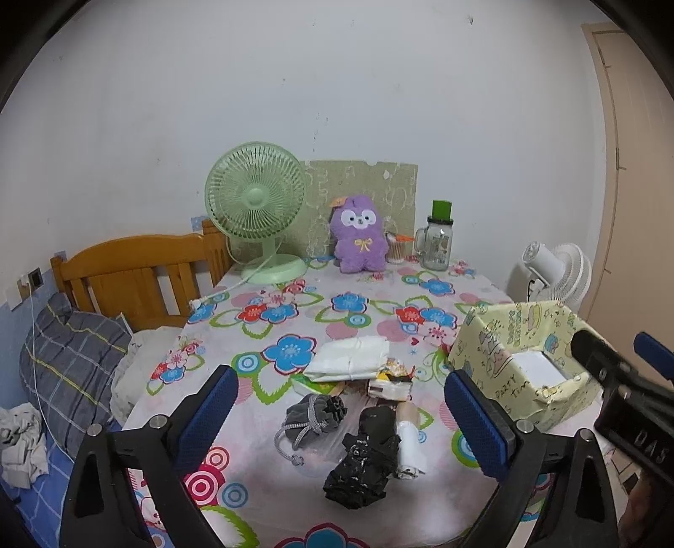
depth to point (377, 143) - 64.7 cm
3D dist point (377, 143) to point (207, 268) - 64.2 cm
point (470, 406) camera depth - 8.3 cm
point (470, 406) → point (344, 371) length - 19.9 cm
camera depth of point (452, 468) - 20.4 cm
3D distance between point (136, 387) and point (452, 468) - 56.9 cm
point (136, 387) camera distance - 39.1 cm
